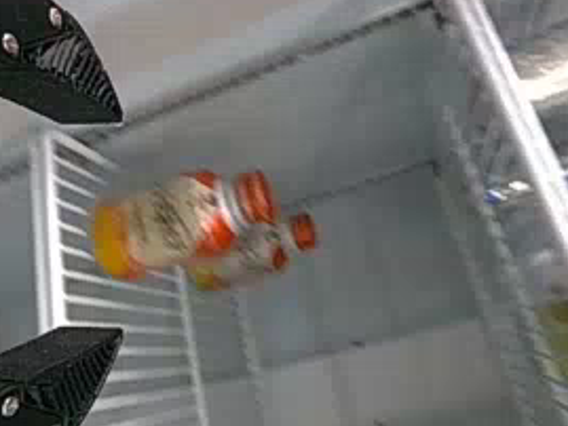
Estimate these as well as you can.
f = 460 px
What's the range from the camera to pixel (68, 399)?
5.2 in
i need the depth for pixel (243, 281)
17.7 in
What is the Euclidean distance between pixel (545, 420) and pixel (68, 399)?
17.6 in
